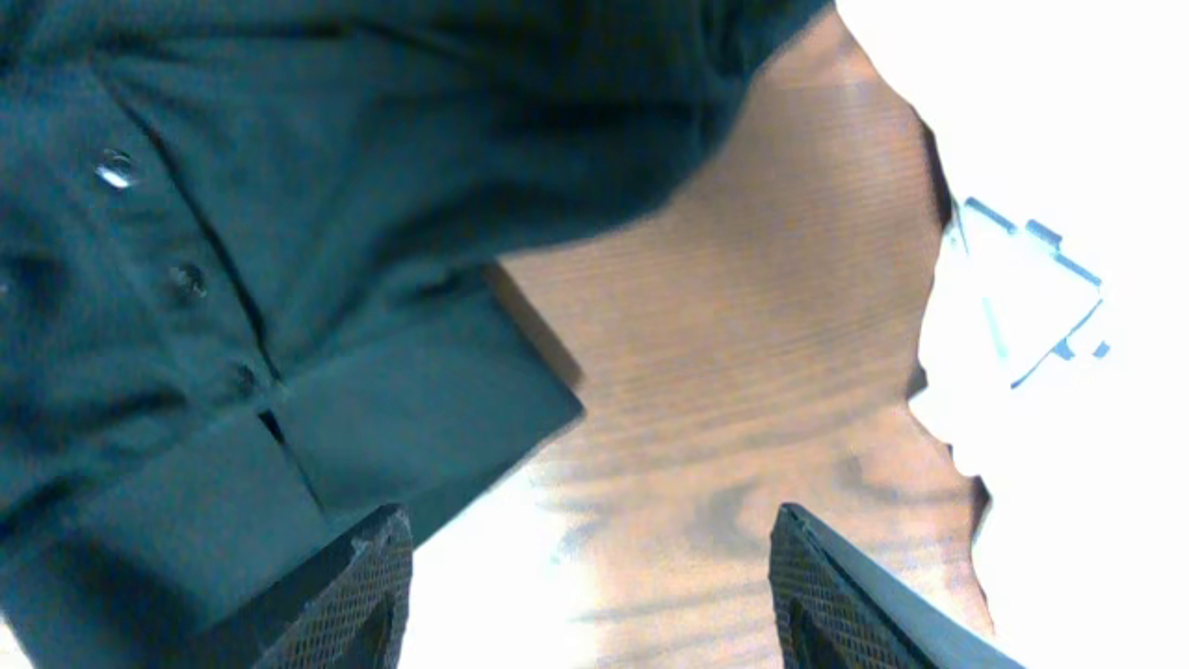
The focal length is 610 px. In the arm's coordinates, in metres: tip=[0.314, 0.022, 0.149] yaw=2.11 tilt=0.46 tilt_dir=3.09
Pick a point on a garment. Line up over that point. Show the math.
Garment: pixel (283, 158)
Where the gripper would land: (485, 396)
Offset right in the image ≈ -0.075 m
Offset up in the image ≈ 0.091 m
Image right, in the arm's axes = (cos(yaw), sin(yaw)) = (cos(2.11), sin(2.11)) = (-0.513, 0.858)
Image up, in the arm's axes = (-sin(yaw), cos(yaw)) = (-0.858, -0.513)
Move = offset right × image right + offset up × image up = -0.075 × (-0.513, 0.858) + 0.091 × (-0.858, -0.513) = (-0.040, -0.111) m
New position = tip + move = (0.314, 0.022) + (-0.040, -0.111) = (0.274, -0.089) m
Distance to move = √((-0.040)² + (-0.111)²) = 0.118 m
Lined up before moving (within 0.02 m)? 0.118 ≥ 0.02, so no
